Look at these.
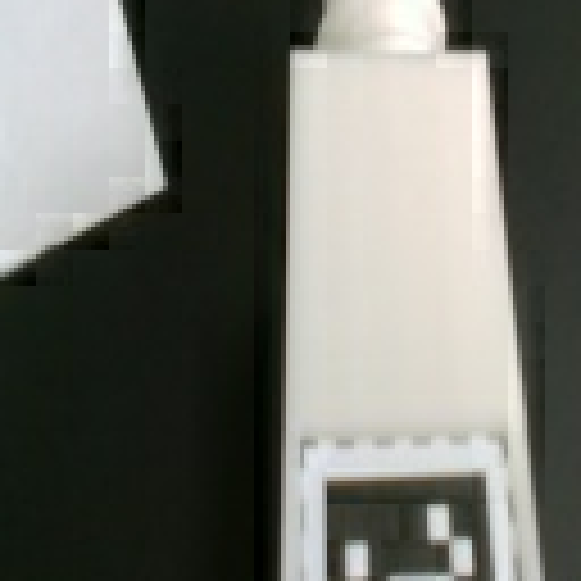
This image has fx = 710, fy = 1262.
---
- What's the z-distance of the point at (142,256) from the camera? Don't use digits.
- fourteen centimetres
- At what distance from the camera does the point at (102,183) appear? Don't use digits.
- fourteen centimetres
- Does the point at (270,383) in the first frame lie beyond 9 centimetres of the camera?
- yes
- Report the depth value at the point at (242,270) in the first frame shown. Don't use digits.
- fourteen centimetres
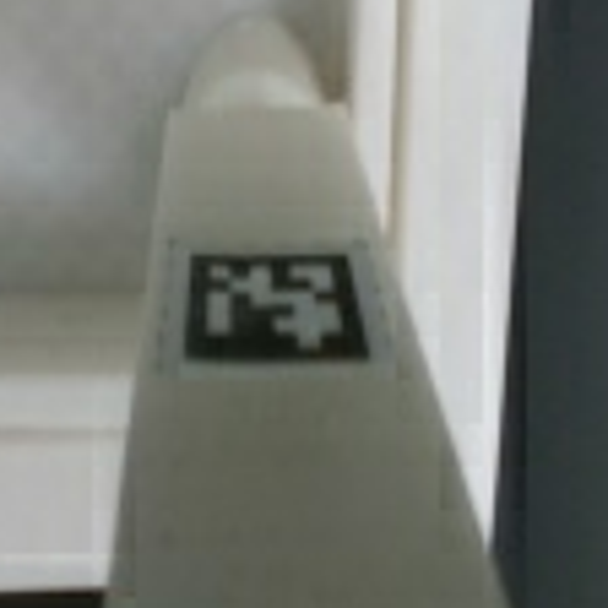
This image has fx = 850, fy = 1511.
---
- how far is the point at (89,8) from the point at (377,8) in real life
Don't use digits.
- six centimetres
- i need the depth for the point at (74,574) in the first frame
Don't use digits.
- twelve centimetres
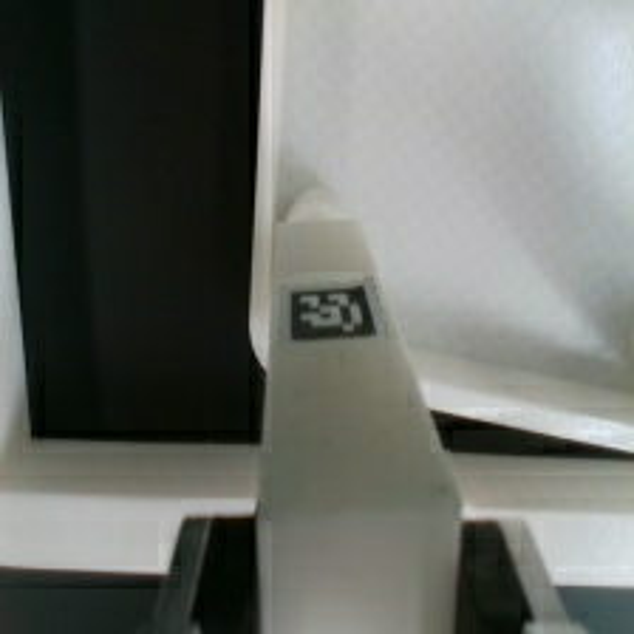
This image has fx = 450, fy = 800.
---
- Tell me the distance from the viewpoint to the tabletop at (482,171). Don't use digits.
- twenty centimetres
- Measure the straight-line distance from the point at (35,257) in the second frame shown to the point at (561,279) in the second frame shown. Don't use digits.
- twelve centimetres
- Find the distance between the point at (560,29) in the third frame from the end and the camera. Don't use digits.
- sixteen centimetres
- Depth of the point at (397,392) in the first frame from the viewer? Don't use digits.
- nine centimetres
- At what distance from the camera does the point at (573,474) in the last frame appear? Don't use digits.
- twenty-one centimetres
